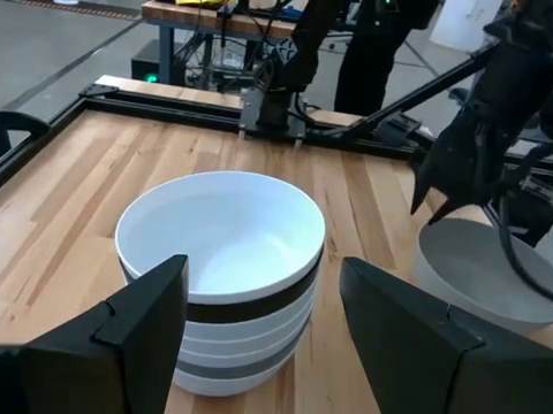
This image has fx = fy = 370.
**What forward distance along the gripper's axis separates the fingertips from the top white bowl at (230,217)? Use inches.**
7.7 in

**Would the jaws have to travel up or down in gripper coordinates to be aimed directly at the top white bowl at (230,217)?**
down

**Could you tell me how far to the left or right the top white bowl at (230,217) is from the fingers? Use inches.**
left by 0.6 in

